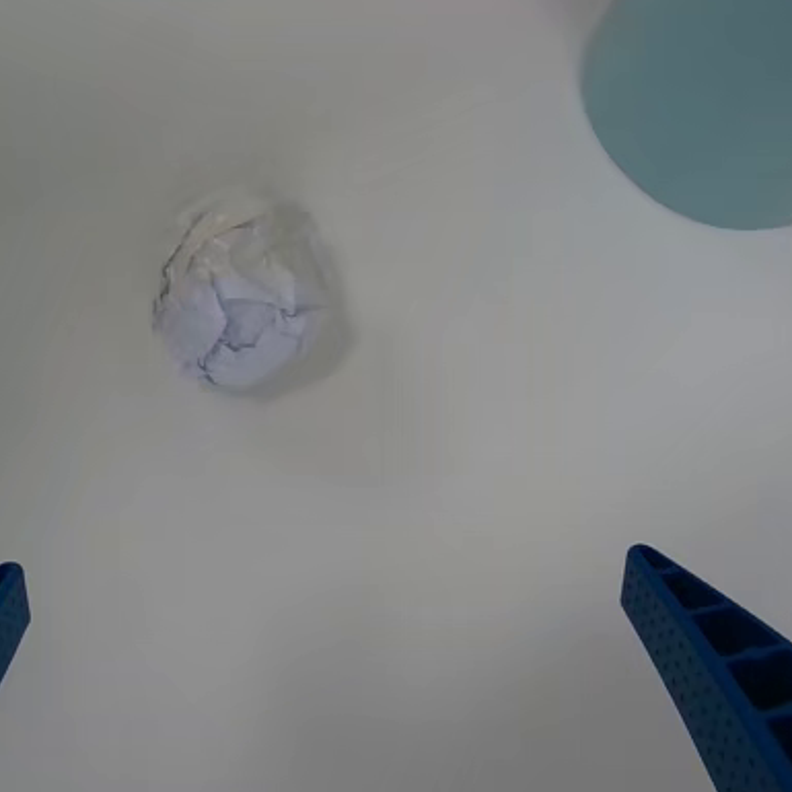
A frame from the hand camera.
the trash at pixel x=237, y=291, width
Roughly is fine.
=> 6 cm.
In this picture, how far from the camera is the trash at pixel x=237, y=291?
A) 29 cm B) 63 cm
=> A) 29 cm
